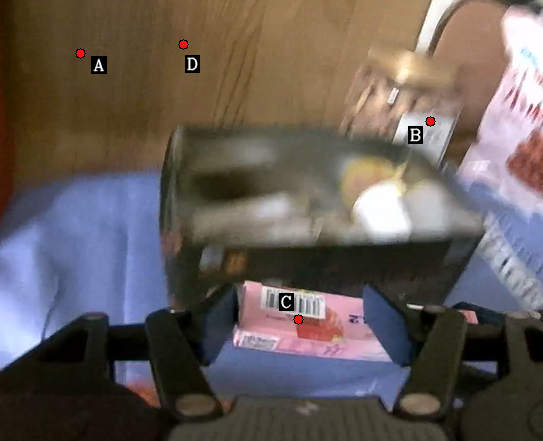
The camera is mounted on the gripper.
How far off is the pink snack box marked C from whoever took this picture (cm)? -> 14.2
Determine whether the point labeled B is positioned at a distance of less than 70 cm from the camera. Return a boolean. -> true
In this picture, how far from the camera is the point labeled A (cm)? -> 28.0
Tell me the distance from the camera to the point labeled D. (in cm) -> 30.7
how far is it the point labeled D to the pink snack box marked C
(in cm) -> 26.9
